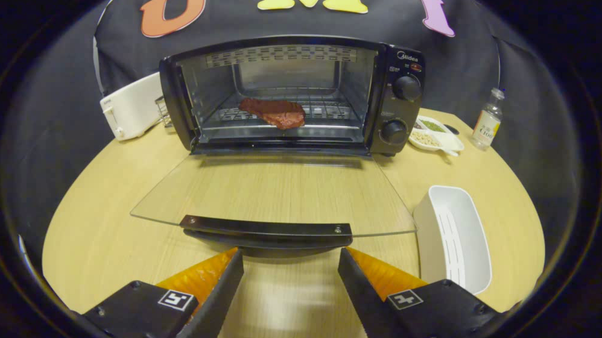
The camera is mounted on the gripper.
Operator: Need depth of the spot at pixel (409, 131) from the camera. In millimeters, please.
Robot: It's roughly 245 millimeters from the lens.
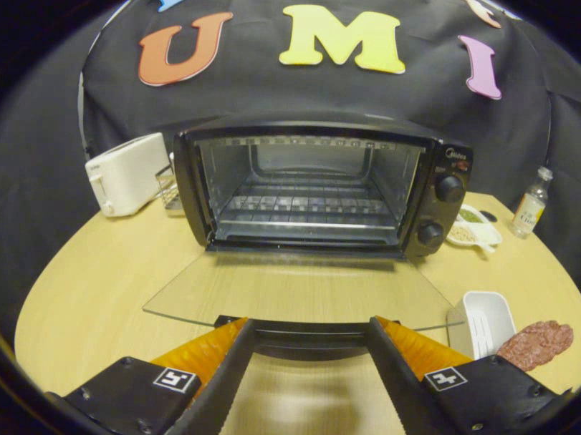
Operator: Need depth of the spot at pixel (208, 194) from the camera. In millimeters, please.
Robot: It's roughly 279 millimeters from the lens.
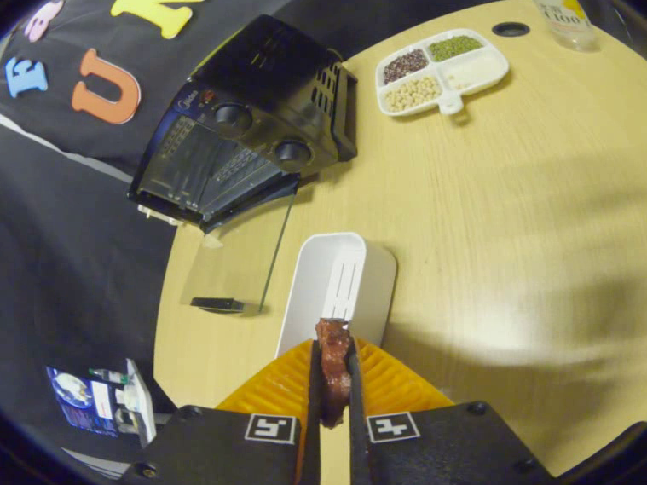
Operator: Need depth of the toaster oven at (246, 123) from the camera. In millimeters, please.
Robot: It's roughly 213 millimeters from the lens.
